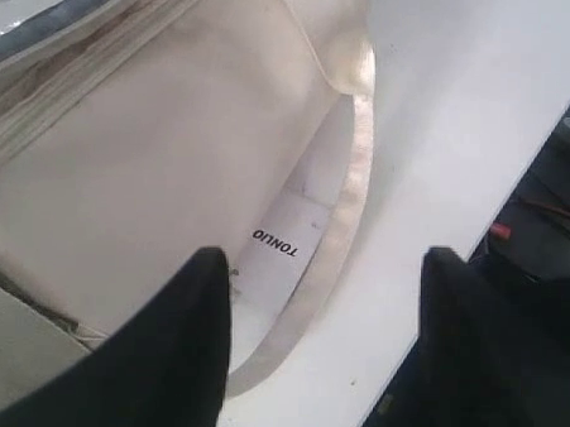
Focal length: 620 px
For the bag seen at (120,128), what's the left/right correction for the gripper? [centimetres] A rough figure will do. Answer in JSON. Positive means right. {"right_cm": -8}
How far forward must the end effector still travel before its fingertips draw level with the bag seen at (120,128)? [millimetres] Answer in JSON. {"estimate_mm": 123}
